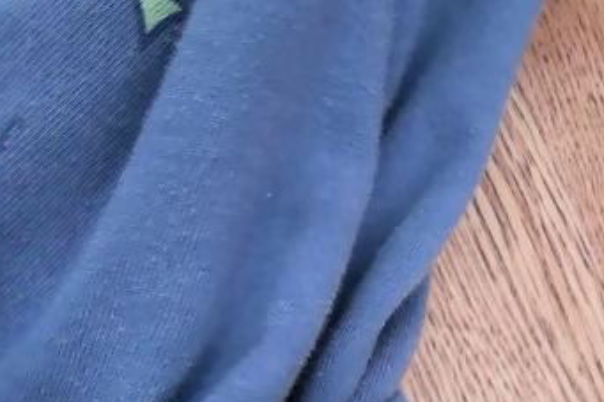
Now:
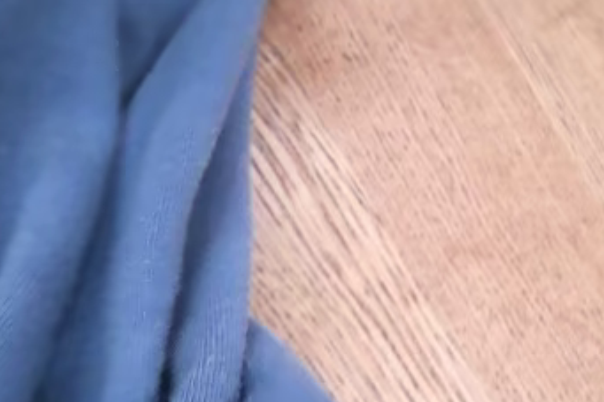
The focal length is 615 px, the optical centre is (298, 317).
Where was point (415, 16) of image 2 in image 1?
out of view
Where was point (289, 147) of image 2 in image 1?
[516, 192]
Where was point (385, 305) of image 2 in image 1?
[598, 388]
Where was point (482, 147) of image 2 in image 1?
out of view
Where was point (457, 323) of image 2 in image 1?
out of view
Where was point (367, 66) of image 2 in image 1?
out of view
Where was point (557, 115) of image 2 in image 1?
out of view
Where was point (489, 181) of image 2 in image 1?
out of view
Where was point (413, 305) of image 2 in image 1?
out of view
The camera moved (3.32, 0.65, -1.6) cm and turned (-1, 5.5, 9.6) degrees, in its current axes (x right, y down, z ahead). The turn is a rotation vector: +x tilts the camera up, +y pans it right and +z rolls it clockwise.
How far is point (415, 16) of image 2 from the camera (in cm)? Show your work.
In image 1: out of view, so can't triangulate
Depth ≈ 17.9 cm
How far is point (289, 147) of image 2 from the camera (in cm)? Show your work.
In image 1: (516, 192)
Lens distortion: small
With the camera's turn undone = (516, 192) rotated by (1, -5.5, -9.6) degrees = (429, 155)
Shift in x = 429 − 289 = 140 px
Pixels from centre = 429 − 298 = 131 px
Depth = (focal length × move right − pixels from centre × move ahead) / shift = (615 × 3.32 − 131 × (-1.6)) / 140 = (2041.8 − (-209.6)) / 140 = 2251.4 / 140 = 16.1 cm
